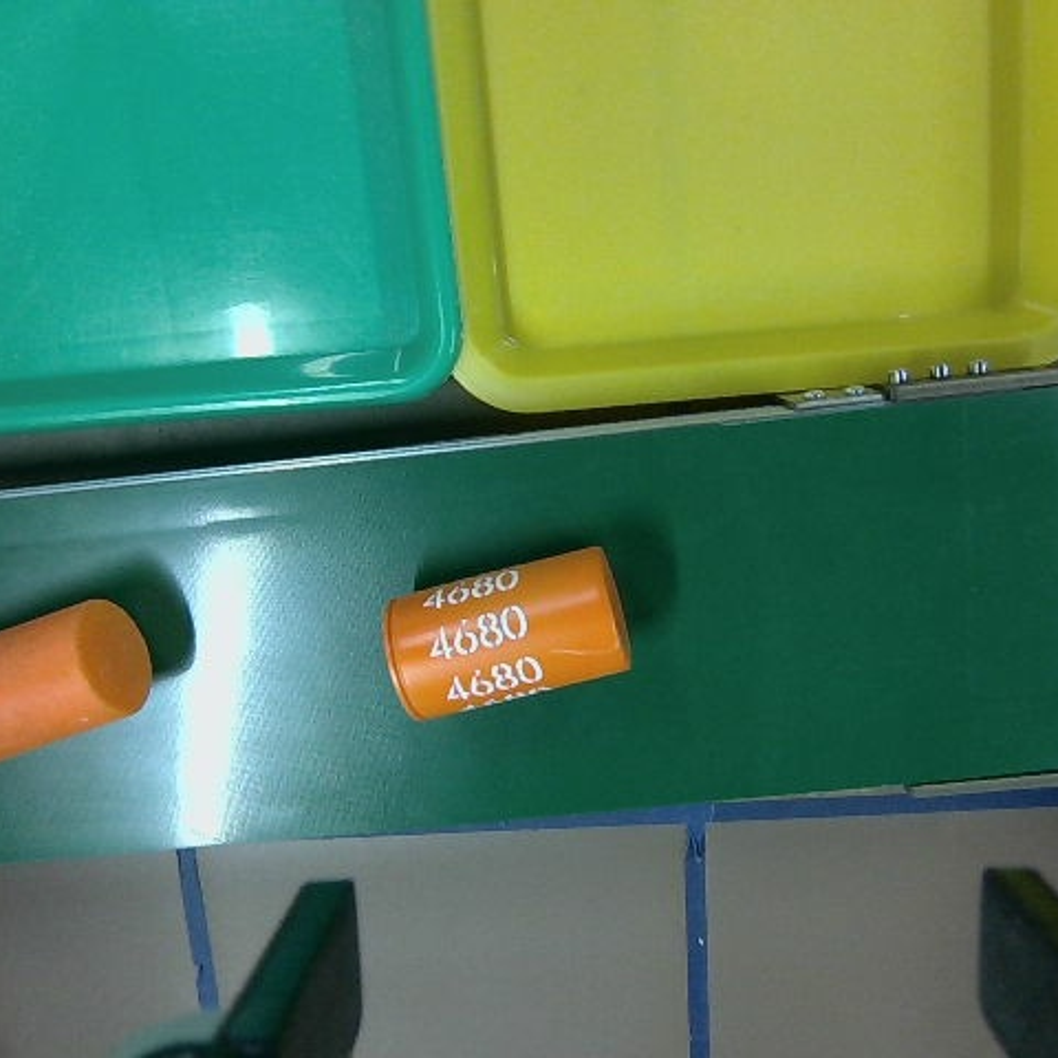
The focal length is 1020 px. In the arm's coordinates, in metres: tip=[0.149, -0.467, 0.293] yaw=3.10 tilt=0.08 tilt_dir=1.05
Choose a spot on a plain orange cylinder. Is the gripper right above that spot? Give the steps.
Plain orange cylinder: at (65, 673)
Going straight down, the gripper lands at: (642, 582)
Gap right in the image: about -0.210 m
Gap up in the image: about -0.025 m
Image right, in the arm's axes = (cos(yaw), sin(yaw)) = (cos(3.10), sin(3.10)) = (-0.999, 0.042)
Image up, in the arm's axes = (-sin(yaw), cos(yaw)) = (-0.042, -0.999)
Move = gap right * image right + gap up * image up = -0.210 * (-0.999, 0.042) + (-0.025) * (-0.042, -0.999) = (0.211, 0.016) m
Target = tip + move = (0.149, -0.467) + (0.211, 0.016) = (0.360, -0.451) m
Length of the move = sqrt(0.211^2 + 0.016^2) = 0.212 m
Lined up (within 0.02 m)? 0.212 >= 0.02, so no
